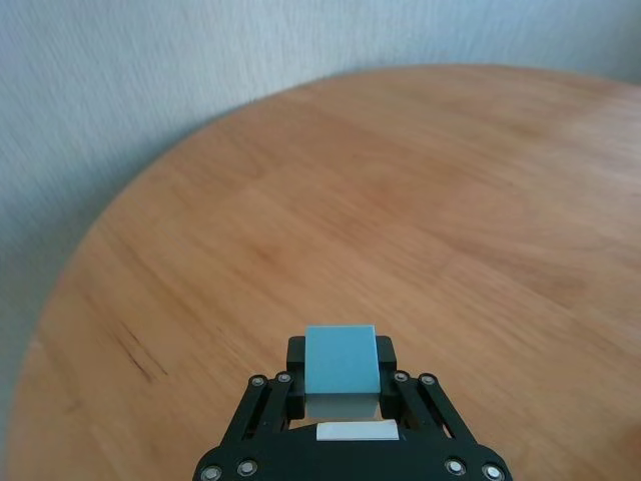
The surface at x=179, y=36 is 8.1 cm above the work surface.
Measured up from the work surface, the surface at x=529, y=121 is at 0.0 cm.
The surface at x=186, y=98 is 2.4 cm above the work surface.
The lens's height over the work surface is 20.1 cm.
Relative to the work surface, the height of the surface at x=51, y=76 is 7.7 cm.
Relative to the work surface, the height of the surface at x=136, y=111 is 2.8 cm.
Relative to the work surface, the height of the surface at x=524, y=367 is 0.0 cm.
